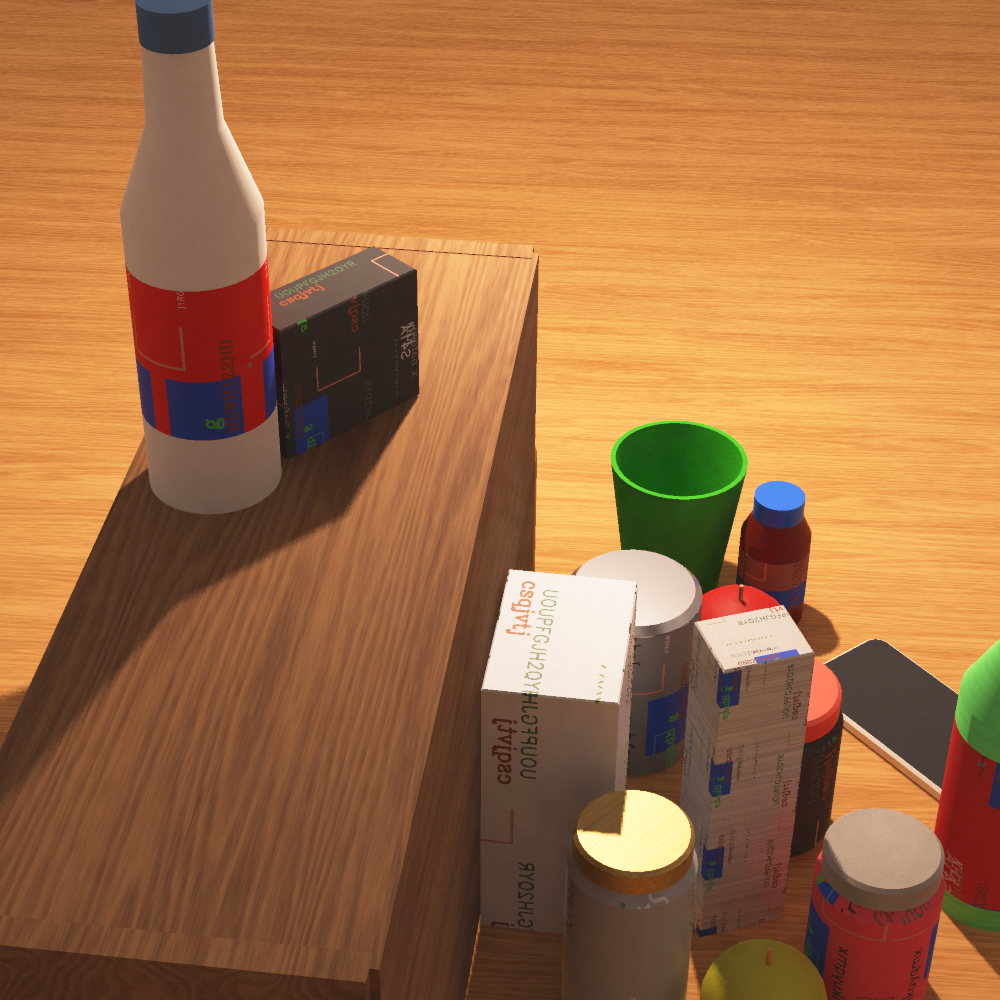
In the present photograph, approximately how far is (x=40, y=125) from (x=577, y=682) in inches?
39.96

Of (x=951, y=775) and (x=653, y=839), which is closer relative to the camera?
(x=653, y=839)

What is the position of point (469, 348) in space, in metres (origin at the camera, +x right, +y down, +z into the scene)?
(-0.015, -0.076, 1.067)

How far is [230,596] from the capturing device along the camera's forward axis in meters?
0.907

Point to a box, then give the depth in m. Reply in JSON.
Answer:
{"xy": [550, 734], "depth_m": 1.018}

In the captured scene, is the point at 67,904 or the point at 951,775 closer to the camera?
the point at 67,904

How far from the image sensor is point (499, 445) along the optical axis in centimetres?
101.5

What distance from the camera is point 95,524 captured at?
54.25 inches

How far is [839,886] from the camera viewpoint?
1.008m

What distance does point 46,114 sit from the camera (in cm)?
185.2

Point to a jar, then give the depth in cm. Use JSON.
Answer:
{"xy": [629, 899], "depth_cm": 98.0}

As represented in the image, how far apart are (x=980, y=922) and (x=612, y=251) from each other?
71.8cm

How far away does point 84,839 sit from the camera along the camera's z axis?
791mm

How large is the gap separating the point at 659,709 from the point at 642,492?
0.493 ft

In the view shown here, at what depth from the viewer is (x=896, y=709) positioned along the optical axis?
122.7 cm

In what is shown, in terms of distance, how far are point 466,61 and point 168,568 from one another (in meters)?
1.114

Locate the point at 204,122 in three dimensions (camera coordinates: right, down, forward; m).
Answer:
(-0.119, -0.152, 0.860)

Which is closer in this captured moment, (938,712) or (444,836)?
(444,836)

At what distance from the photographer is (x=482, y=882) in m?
1.084
